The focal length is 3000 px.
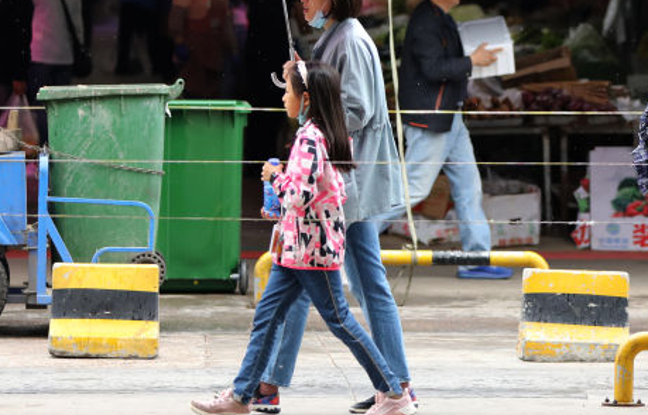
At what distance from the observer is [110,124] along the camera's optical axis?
18.0 metres

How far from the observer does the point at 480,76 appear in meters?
22.7

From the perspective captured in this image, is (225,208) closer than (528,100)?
Yes

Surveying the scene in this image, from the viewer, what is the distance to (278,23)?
25.4 metres

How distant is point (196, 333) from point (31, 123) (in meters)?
6.83

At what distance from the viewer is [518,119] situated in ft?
80.2

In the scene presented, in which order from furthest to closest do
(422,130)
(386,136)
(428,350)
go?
1. (422,130)
2. (428,350)
3. (386,136)

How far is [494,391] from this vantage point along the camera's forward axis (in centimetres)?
1408

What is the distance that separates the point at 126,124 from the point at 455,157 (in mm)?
4098

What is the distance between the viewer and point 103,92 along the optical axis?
1798 centimetres

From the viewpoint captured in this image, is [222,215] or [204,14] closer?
[222,215]

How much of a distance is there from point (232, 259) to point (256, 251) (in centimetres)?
461

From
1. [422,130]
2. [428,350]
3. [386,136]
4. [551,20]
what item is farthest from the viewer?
[551,20]

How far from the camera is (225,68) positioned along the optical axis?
25351mm

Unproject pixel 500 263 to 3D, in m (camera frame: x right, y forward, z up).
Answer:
(0.93, 15.81, -0.29)

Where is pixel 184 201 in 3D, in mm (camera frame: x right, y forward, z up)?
(-893, 19161, 41)

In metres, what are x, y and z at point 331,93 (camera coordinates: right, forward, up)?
(0.03, 12.09, 0.46)

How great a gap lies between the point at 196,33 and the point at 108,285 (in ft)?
32.0

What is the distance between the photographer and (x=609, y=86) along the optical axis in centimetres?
2422

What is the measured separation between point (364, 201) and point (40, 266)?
5.18m

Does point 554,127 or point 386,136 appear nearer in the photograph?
point 386,136

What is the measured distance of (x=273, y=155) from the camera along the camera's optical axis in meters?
26.3

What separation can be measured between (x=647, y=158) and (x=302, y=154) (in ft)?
4.96
